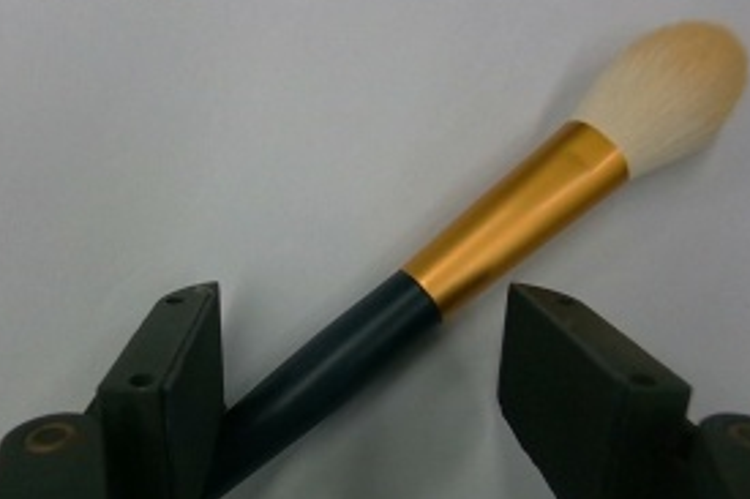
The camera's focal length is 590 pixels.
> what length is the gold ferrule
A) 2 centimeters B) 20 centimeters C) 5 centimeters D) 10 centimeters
C
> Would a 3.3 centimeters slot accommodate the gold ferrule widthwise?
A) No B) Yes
B
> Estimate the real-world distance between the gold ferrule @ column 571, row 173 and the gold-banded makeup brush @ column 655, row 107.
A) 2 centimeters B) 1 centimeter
A
